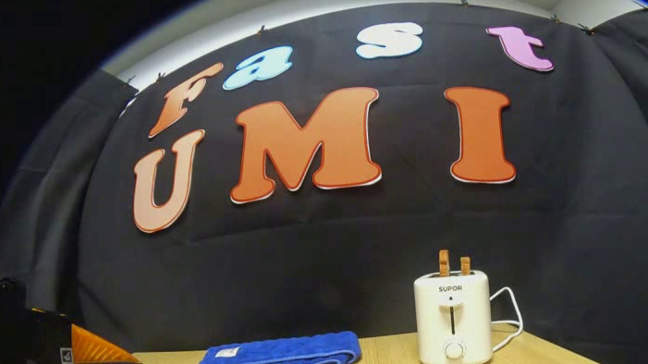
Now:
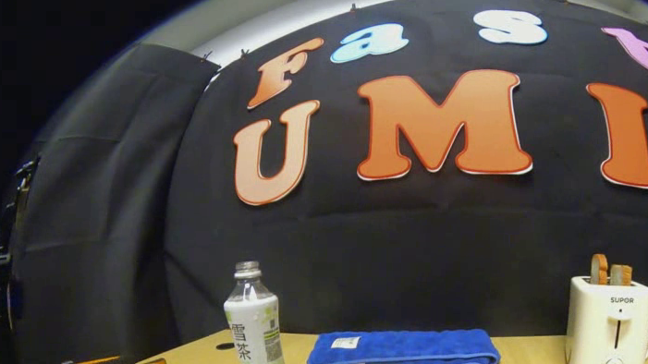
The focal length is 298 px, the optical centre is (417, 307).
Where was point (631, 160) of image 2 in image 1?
[483, 158]
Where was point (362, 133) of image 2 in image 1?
[236, 159]
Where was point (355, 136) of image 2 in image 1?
[231, 161]
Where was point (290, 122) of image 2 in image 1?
[179, 151]
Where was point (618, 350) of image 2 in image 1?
[457, 335]
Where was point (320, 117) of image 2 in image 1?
[204, 145]
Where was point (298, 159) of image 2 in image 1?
[183, 187]
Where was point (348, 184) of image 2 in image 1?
[225, 207]
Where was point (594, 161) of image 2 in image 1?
[445, 163]
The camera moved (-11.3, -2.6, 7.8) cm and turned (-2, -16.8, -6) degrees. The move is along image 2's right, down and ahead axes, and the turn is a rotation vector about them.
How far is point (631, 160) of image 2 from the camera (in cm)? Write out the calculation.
Same point in image 1: (483, 158)
Lens distortion: too large to triangulate
Depth by eye ≈ 53.7 cm
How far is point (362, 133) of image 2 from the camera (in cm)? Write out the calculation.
Same point in image 1: (236, 159)
Lens distortion: too large to triangulate
Depth by eye ≈ 63.1 cm
